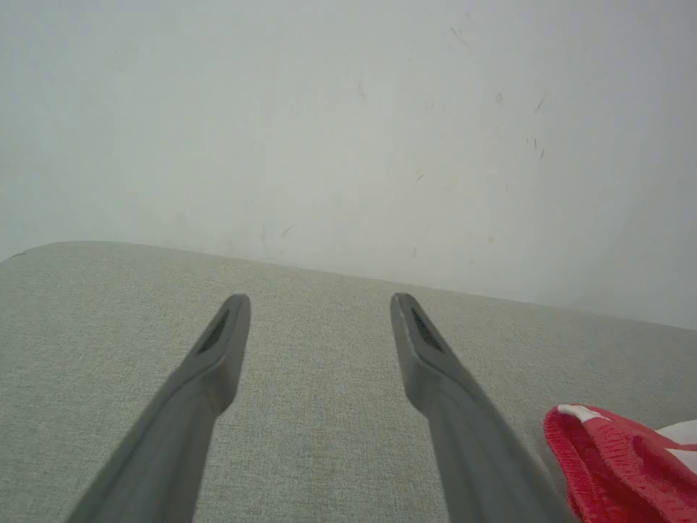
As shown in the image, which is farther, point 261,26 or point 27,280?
point 261,26

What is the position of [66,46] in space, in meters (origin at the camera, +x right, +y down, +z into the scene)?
(-0.393, -0.302, 0.477)

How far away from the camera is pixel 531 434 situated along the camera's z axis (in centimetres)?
26.3

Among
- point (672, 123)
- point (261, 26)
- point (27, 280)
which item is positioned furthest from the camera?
point (672, 123)

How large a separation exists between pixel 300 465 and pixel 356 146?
460 mm

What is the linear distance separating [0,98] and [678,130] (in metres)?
1.042

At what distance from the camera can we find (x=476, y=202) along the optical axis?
1.971ft

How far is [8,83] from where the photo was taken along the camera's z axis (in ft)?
1.610

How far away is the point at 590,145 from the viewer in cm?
56.9

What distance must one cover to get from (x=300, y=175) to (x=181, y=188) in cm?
19.5

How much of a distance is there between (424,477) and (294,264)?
0.462m

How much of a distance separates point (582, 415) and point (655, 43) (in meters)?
0.580

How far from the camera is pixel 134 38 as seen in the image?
0.480m

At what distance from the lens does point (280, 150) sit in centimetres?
55.3

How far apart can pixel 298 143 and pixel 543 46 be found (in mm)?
371

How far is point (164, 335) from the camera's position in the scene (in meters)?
0.293

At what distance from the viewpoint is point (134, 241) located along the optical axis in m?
0.606

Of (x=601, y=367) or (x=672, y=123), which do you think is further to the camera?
(x=672, y=123)

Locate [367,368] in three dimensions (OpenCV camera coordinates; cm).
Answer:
(1.6, 9.1, 29.8)

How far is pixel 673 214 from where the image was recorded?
2.050 feet

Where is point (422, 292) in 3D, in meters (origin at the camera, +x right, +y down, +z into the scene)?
(0.096, 0.040, 0.465)

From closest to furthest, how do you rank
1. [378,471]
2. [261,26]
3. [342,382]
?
[378,471], [342,382], [261,26]

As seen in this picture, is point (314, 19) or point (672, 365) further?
point (314, 19)
